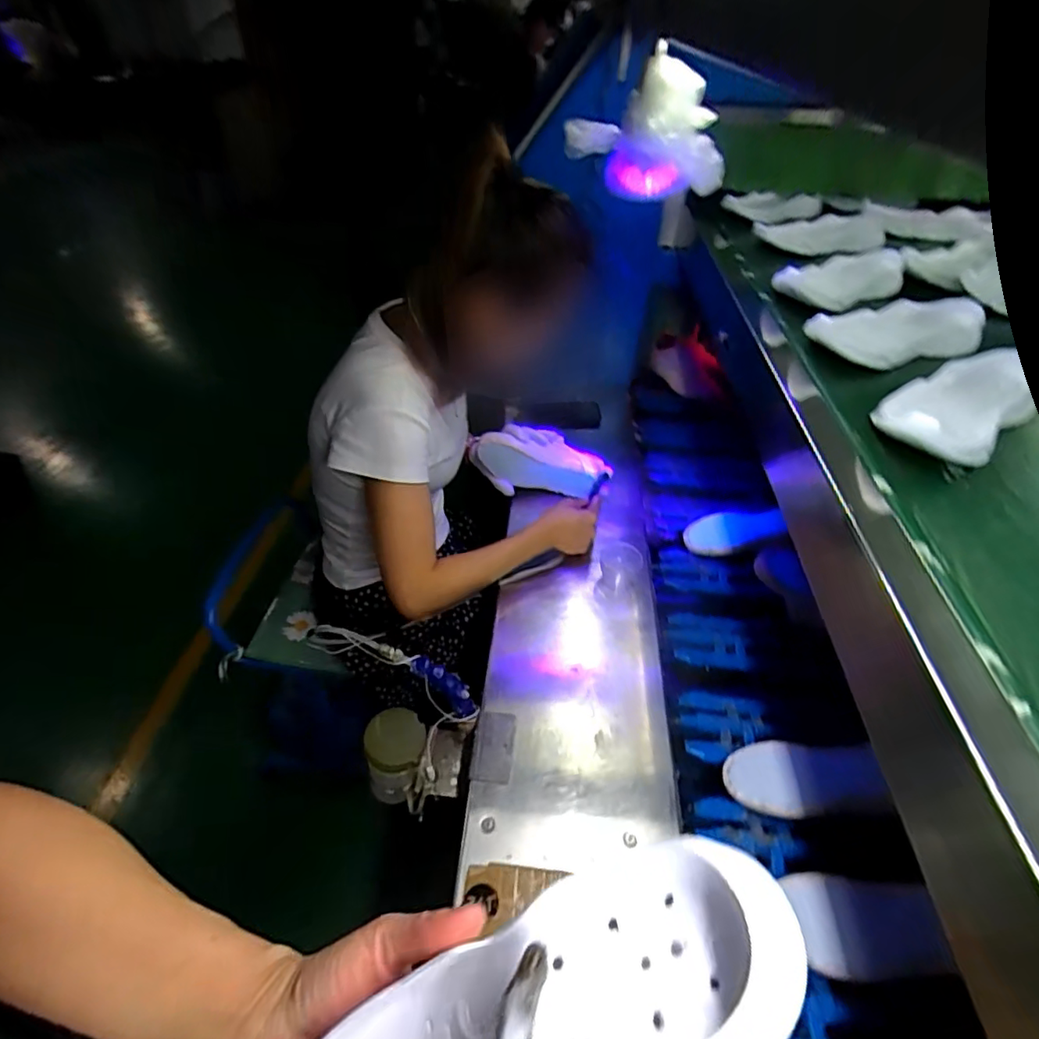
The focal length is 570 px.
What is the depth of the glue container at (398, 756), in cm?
69.9
